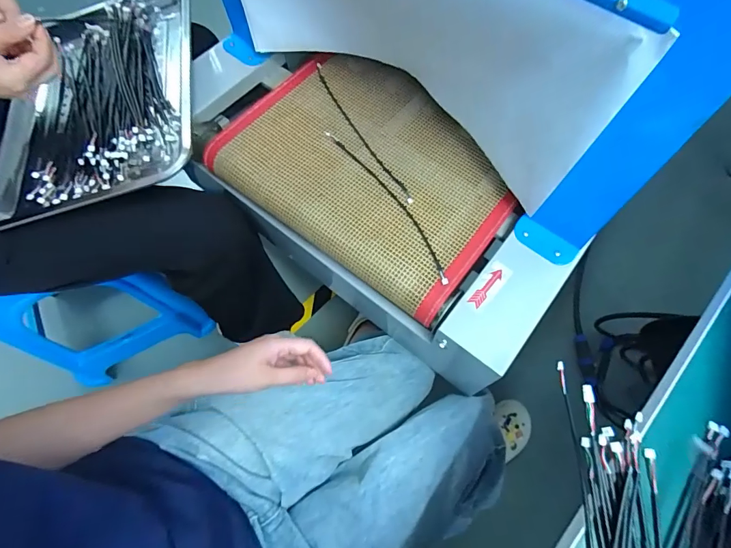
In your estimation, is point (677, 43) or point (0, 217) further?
point (0, 217)

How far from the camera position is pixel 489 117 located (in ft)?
1.63

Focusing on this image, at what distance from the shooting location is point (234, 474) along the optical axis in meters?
0.47

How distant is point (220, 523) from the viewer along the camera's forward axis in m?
0.41

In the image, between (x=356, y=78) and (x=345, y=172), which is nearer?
(x=345, y=172)

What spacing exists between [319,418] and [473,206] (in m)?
0.34

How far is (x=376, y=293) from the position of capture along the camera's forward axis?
0.54 meters

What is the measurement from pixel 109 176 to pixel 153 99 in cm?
13.4

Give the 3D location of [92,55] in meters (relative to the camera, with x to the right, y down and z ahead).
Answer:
(-0.420, -0.340, 0.660)

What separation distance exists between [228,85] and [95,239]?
0.967ft

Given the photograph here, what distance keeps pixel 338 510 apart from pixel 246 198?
1.398ft

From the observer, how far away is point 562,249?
48.0cm

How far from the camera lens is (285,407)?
0.53 m

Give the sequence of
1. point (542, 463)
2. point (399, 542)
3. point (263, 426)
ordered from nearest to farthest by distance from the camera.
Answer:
point (399, 542), point (263, 426), point (542, 463)

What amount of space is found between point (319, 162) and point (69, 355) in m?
0.72

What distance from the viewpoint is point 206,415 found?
518 mm

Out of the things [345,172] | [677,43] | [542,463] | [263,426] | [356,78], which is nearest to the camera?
[677,43]

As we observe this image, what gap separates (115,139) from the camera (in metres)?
0.57

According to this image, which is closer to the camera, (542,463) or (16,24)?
(16,24)

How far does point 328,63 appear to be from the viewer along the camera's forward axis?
0.63 m

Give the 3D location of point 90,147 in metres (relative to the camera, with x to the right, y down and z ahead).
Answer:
(-0.354, -0.165, 0.554)

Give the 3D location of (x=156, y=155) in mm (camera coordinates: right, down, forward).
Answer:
(-278, -159, 568)

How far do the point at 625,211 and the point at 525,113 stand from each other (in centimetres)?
81.5
